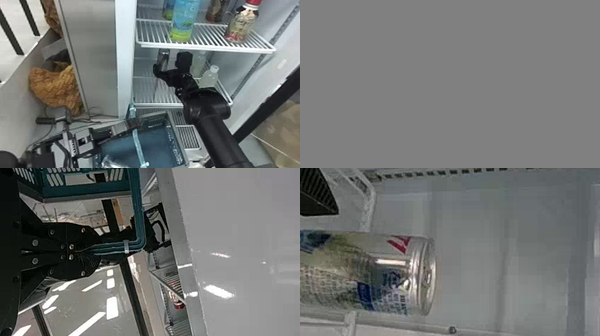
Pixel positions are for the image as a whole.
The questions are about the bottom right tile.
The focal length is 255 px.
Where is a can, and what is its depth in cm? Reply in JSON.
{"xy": [329, 273], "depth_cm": 15.1}
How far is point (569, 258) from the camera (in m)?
0.283
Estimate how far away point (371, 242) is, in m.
0.154
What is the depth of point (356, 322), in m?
0.325
